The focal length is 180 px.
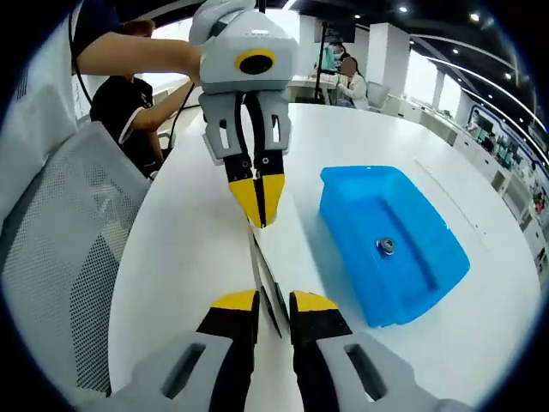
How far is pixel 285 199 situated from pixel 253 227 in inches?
2.34

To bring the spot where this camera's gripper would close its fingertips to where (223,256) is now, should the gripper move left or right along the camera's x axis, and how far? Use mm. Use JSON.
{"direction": "left", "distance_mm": 57}

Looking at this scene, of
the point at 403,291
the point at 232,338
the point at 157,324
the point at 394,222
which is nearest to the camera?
the point at 232,338

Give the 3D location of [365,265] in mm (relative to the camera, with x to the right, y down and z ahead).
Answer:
(71, 44, 127)

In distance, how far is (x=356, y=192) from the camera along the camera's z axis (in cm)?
21.6

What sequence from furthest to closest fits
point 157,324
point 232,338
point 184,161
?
point 184,161, point 157,324, point 232,338

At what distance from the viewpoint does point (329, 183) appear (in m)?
0.174

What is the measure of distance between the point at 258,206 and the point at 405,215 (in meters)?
0.186

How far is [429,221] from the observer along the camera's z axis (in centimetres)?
15.4

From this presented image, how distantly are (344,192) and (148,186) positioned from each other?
30.6cm

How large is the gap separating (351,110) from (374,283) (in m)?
0.744

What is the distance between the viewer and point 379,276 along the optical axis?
0.108 m

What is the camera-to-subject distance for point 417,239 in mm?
172

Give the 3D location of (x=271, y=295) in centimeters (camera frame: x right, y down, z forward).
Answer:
(-0.5, 7.4, 14.4)

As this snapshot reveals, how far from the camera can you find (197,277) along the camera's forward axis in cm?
15.2

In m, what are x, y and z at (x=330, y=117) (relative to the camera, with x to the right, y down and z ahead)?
(0.176, -0.303, 0.519)

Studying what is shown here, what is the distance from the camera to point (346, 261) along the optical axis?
0.162 meters

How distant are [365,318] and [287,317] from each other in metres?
0.070

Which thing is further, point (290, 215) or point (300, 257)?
point (290, 215)

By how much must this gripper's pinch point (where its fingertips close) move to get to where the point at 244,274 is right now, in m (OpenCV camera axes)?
(-0.033, -0.003, 0.032)

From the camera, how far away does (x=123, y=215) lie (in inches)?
8.16

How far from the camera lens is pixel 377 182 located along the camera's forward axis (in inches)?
8.34

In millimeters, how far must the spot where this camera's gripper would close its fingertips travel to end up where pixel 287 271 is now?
37

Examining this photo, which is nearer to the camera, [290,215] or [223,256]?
[223,256]

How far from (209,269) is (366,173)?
8.08 inches

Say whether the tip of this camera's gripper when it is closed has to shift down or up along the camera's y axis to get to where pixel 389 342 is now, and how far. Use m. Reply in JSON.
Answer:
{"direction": "down", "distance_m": 0.055}

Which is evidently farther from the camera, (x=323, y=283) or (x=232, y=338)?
(x=323, y=283)
